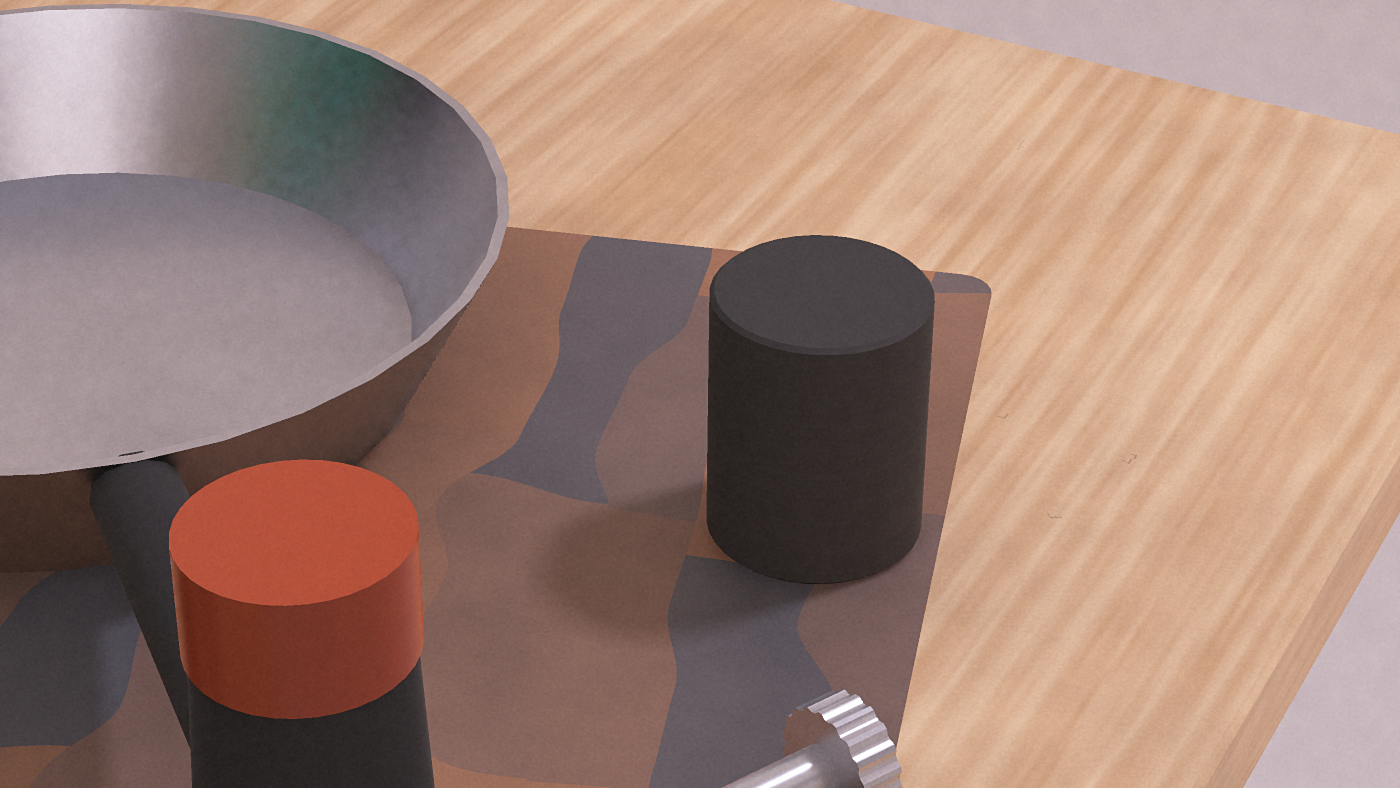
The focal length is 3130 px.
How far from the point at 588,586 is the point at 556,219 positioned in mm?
175

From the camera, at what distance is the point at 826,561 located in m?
0.748

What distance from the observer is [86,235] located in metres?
0.879

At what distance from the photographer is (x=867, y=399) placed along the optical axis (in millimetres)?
725

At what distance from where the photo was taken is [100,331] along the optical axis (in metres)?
0.837

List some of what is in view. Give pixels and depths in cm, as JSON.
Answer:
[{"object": "cylinder", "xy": [818, 407], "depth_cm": 72.4}]

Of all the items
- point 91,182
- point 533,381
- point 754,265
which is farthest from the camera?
point 91,182

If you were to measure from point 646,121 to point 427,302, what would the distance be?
0.451ft

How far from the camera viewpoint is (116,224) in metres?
0.884

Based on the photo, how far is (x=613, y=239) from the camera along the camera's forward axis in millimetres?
888

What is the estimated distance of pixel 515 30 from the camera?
0.997 meters

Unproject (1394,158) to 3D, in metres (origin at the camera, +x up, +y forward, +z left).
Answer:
(0.070, 0.932, -0.207)

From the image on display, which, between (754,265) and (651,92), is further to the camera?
(651,92)

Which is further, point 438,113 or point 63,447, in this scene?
point 438,113

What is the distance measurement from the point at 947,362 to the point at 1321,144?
0.172 m

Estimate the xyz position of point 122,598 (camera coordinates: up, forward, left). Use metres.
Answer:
(-0.049, 0.746, 0.138)

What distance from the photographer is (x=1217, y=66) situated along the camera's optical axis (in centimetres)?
299.1

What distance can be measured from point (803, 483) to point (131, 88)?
0.912 feet
